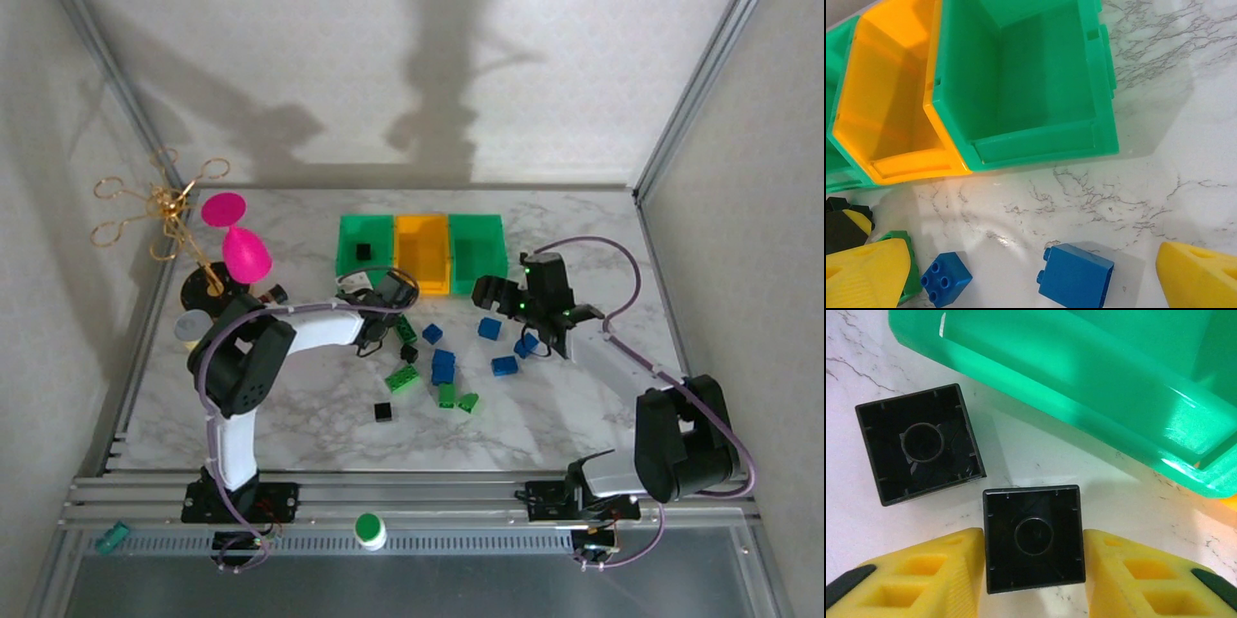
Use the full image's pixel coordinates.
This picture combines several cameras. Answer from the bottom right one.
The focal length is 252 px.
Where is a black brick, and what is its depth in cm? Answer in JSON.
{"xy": [1033, 523], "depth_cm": 8.9}
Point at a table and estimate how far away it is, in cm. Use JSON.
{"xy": [1019, 447], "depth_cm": 10.6}
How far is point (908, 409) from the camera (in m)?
0.08
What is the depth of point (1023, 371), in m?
0.07
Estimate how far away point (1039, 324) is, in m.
0.07
